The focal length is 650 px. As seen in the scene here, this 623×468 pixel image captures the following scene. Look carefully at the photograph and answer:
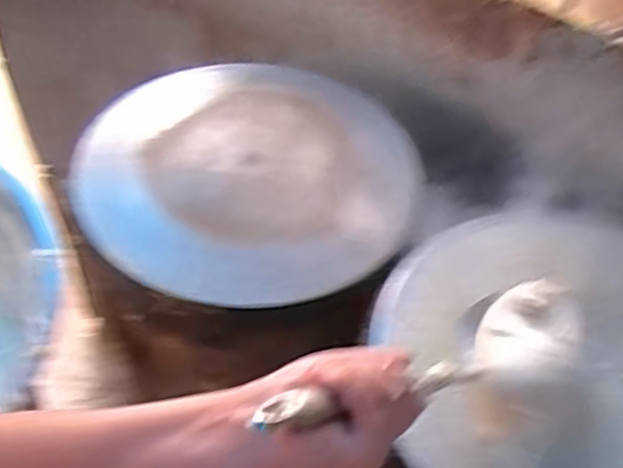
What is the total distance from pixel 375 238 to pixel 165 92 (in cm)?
34.2

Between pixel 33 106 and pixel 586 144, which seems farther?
pixel 33 106

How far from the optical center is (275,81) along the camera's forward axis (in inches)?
33.70

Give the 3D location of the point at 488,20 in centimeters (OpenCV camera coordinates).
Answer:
(21.5, -25.9, 79.0)

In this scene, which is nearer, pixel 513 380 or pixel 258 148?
pixel 513 380

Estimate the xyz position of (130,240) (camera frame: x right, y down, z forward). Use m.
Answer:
(-0.186, 0.007, 0.669)

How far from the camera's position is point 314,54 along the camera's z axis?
102.9 centimetres

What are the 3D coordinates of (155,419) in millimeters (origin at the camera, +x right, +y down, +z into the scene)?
(-87, 103, 360)

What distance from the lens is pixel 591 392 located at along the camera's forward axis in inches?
22.14

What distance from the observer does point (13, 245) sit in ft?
2.976

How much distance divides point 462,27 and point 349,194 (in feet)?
0.946

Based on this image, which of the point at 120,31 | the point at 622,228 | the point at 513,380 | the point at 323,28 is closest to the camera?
the point at 513,380

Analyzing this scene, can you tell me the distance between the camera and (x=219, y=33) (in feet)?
3.557

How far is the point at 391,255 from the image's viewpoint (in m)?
0.674

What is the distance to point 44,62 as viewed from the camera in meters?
1.109

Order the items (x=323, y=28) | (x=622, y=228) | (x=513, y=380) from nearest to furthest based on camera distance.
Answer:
1. (x=513, y=380)
2. (x=622, y=228)
3. (x=323, y=28)

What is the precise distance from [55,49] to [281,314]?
28.71 inches

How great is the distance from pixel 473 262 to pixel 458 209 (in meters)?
0.072

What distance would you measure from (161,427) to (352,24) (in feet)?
2.446

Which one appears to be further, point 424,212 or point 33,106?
point 33,106

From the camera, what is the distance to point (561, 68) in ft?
2.530

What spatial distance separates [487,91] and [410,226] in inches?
11.19

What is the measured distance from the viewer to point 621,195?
773mm
